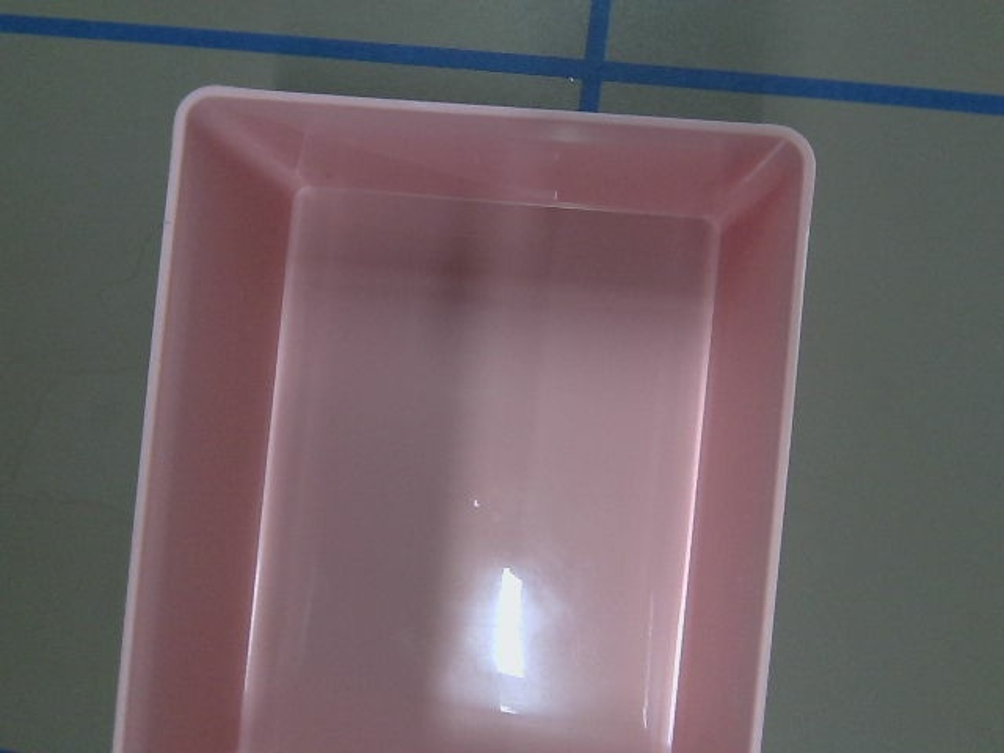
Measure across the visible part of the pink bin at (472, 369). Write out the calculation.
Physical size ~ 24.2 cm
Edges: (147, 412), (784, 469)
Apparent size = sqrt((784 - 147)**2 + (469 - 412)**2) = 640 px
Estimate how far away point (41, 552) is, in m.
0.391
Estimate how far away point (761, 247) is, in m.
0.305
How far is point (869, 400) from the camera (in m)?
0.360
